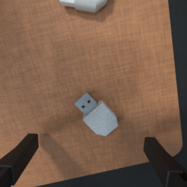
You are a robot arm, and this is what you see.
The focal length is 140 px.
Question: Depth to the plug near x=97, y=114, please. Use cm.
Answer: 9.9

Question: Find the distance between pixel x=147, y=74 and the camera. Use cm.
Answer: 10.2

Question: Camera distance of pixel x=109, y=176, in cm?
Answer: 12.3

